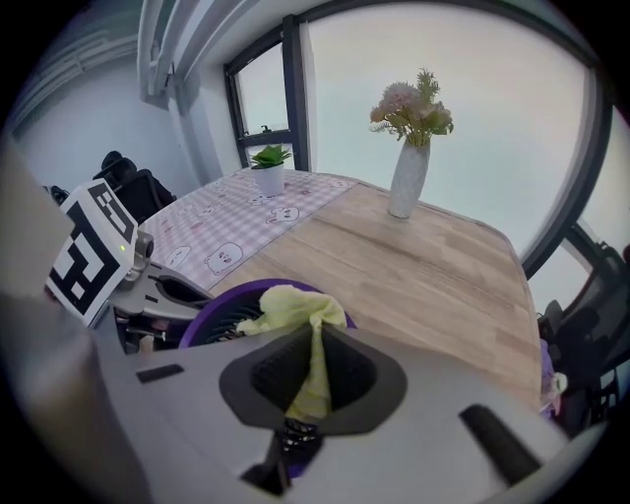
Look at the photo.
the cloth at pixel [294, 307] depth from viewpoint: 114 millimetres
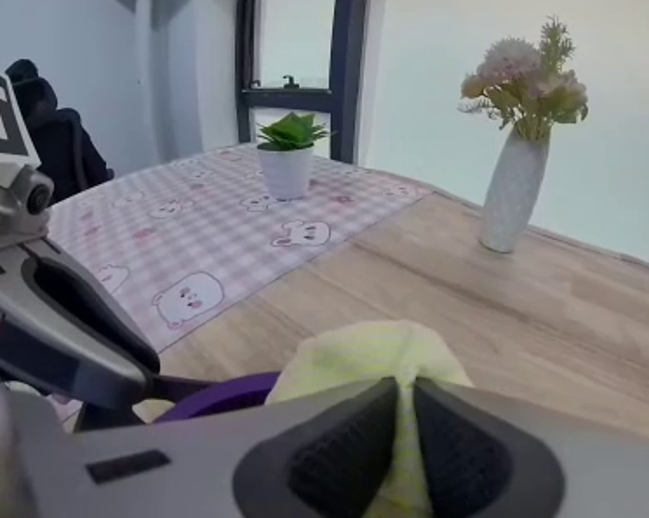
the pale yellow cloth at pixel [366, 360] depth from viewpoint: 126 millimetres
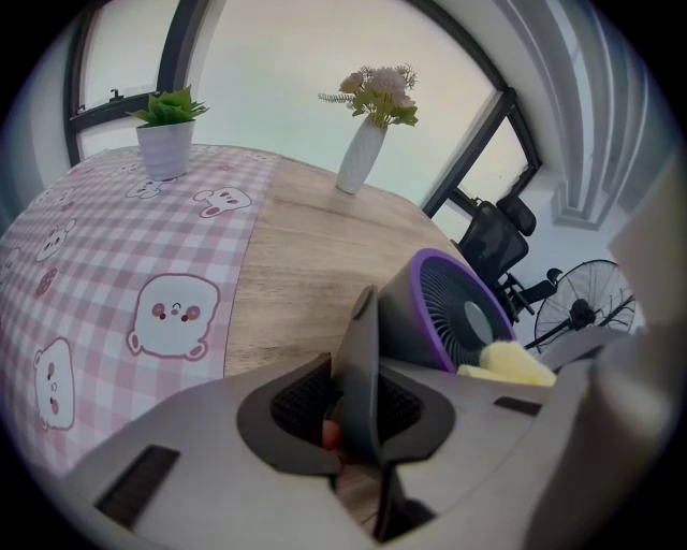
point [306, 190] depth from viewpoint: 315 millimetres
